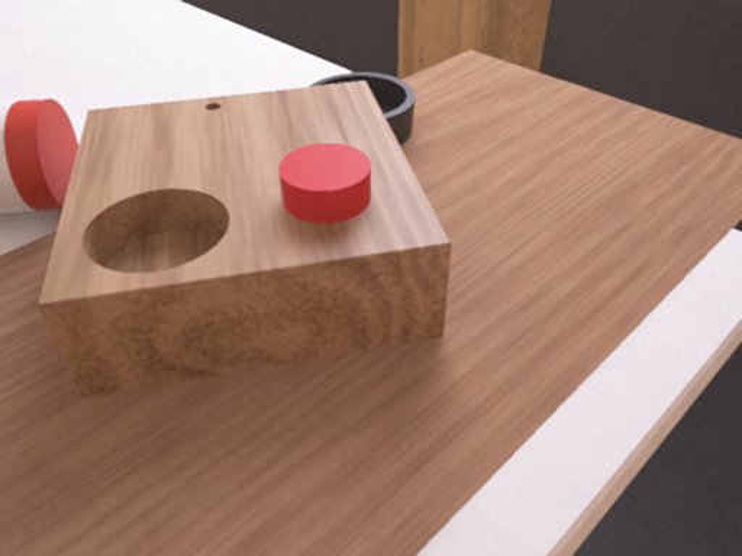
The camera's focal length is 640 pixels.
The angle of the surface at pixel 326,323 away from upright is 0°.
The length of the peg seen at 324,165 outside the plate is 1.5 centimeters.
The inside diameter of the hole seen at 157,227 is 5.4 centimeters.
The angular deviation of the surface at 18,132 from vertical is 52°.
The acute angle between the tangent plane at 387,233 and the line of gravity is 90°.
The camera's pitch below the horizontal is 41°.
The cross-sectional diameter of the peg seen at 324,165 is 3.6 centimeters.
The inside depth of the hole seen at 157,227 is 2.1 centimeters.
